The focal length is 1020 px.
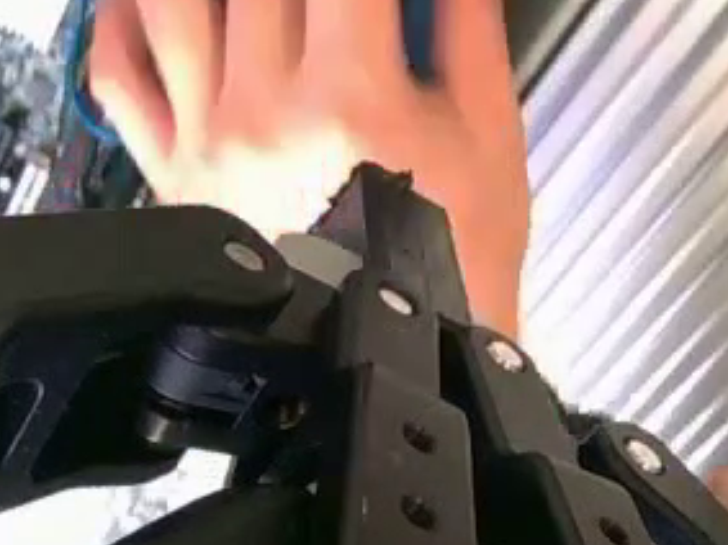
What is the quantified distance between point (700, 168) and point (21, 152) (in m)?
0.315

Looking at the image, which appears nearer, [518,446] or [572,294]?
[518,446]

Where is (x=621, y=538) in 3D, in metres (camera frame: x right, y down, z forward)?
(0.024, 0.025, 0.097)

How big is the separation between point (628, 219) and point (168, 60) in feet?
0.976

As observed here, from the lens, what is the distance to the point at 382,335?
112 millimetres

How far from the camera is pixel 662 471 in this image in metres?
0.118

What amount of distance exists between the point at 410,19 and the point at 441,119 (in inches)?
2.05

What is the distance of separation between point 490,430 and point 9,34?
370mm

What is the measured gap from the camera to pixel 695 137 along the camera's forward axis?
0.475 m

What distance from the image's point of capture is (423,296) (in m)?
0.129

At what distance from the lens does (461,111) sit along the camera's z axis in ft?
0.840

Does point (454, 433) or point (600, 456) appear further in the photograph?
point (600, 456)

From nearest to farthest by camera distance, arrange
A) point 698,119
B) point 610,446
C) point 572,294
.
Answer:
point 610,446 → point 698,119 → point 572,294

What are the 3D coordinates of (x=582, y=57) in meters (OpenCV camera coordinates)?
(0.098, -0.097, 0.458)

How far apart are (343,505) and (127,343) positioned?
0.031 meters

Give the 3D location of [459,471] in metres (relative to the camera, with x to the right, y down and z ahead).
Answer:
(0.009, 0.018, 0.093)

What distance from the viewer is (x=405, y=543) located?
0.264ft

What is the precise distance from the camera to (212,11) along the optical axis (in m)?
0.263

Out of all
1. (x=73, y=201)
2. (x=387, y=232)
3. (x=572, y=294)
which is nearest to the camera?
(x=387, y=232)

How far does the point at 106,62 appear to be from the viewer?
27.7 cm

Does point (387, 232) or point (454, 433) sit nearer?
point (454, 433)

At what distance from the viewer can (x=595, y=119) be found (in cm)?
47.3
